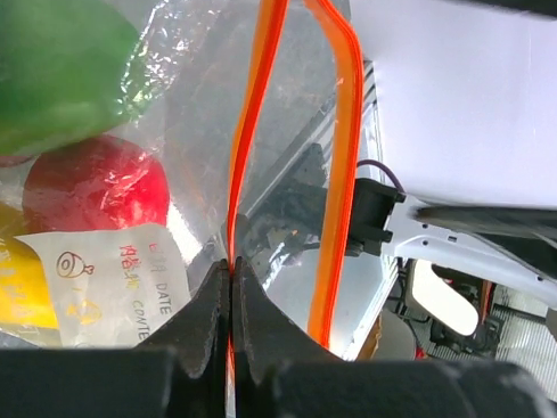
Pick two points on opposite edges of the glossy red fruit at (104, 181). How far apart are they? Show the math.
Physical size ≈ 7.3 cm
Endpoints: (24, 185), (165, 179)
Size in pixels = √((165 − 24)² + (185 − 179)²) = 141 px
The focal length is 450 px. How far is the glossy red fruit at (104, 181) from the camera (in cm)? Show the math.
Depth = focal length × physical size ÷ size in pixels = 450 × 7.3 ÷ 141 = 23.3 cm
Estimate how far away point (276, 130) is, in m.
0.55
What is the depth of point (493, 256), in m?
0.44
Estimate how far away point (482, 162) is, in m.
0.75
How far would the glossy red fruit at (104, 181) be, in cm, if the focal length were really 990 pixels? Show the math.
Depth = focal length × physical size ÷ size in pixels = 990 × 7.3 ÷ 141 = 51.3 cm
